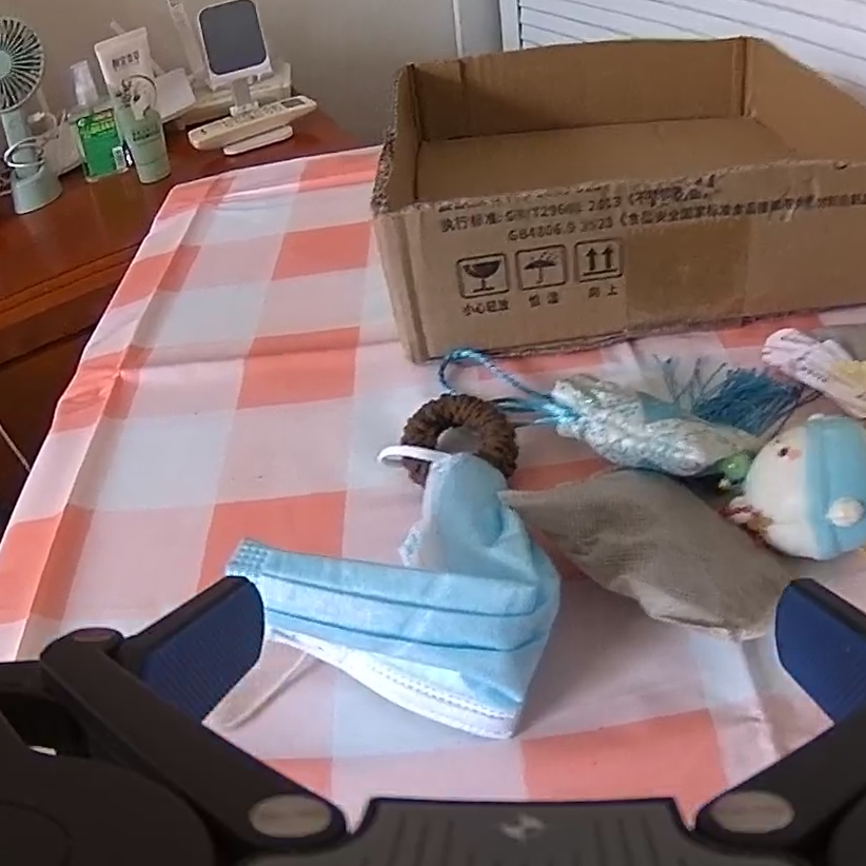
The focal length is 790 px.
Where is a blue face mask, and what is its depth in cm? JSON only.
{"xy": [445, 635], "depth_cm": 19.7}
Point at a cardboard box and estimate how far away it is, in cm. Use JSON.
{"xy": [579, 193], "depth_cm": 30.4}
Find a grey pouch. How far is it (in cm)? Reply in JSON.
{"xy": [632, 530], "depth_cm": 23.6}
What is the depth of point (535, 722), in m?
0.22
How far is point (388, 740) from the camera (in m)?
0.22
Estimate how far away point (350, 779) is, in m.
0.21
